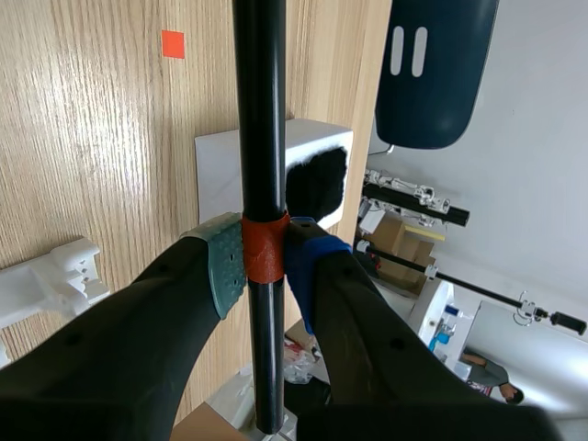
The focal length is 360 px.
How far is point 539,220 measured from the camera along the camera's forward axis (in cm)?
174.3

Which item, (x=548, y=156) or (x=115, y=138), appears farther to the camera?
(x=548, y=156)

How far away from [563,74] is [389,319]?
59.47 inches

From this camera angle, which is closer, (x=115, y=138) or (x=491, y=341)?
(x=115, y=138)

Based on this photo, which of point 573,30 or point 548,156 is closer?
point 573,30

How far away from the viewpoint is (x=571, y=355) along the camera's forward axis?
2.398m

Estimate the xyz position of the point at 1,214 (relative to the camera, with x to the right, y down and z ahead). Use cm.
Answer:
(-18.7, -0.2, 22.3)

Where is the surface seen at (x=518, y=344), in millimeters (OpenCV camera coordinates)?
(1624, 933, 2635)

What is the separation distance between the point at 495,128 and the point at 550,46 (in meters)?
0.365

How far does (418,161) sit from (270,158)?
1.912 meters

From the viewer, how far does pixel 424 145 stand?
2.961 feet

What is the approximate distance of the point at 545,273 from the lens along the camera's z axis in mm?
2043

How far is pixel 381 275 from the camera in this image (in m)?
2.525

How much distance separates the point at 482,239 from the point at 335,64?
1991 mm

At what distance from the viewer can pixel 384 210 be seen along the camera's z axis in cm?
214.1

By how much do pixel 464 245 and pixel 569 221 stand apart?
69.4 cm

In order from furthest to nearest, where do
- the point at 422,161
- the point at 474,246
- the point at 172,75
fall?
the point at 474,246 → the point at 422,161 → the point at 172,75

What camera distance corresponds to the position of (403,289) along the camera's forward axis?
8.169ft

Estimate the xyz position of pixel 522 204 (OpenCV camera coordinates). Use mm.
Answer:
(1074, -68, 1717)

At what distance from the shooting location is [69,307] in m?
0.222

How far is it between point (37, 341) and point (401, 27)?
2.926 feet

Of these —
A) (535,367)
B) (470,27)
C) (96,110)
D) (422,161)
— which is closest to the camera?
(96,110)

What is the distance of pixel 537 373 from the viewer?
279.9cm
